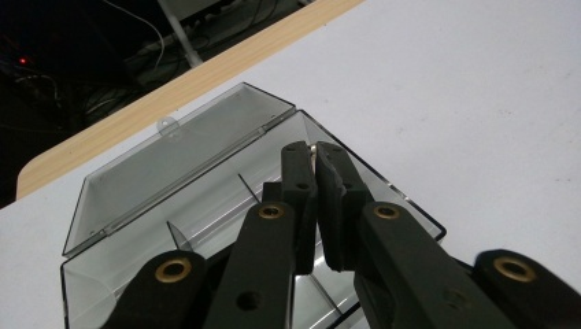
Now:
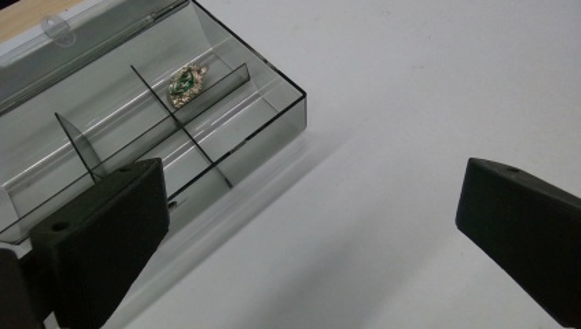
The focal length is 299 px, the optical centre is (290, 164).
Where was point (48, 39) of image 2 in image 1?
[161, 138]
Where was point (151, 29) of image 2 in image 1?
[261, 140]
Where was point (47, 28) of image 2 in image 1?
[161, 128]
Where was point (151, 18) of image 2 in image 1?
[262, 130]
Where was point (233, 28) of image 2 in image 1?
[333, 129]
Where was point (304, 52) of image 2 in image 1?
[414, 158]
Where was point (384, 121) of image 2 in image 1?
[528, 250]
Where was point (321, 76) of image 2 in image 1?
[437, 186]
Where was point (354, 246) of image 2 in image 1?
out of view
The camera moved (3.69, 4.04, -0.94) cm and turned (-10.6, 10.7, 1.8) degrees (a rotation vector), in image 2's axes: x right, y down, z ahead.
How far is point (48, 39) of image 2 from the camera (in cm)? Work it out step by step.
Same point in image 1: (161, 138)
Lens distortion: small
Corrected for the turn = (161, 138) rotated by (10.6, -10.7, -1.8) degrees = (80, 80)
Disparity in y = 80 − 39 = 41 px
Pixels from centre = 80 − 164 = -84 px
Depth = (focal length × move down − pixels from centre × move ahead) ÷ disparity = (299 × 4.04 − (-84) × (-0.94)) ÷ 41 = (1207.96 − 78.96) ÷ 41 = 1129 ÷ 41 = 27.5 cm
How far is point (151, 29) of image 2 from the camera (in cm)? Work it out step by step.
Same point in image 1: (261, 140)
Lens distortion: small
Corrected for the turn = (261, 140) rotated by (10.6, -10.7, -1.8) degrees = (199, 83)
Disparity in y = 83 − 29 = 54 px
Pixels from centre = 83 − 164 = -81 px
Depth = (focal length × move down − pixels from centre × move ahead) ÷ disparity = (299 × 4.04 − (-81) × (-0.94)) ÷ 54 = (1207.96 − 76.14) ÷ 54 = 1131.82 ÷ 54 = 21.0 cm
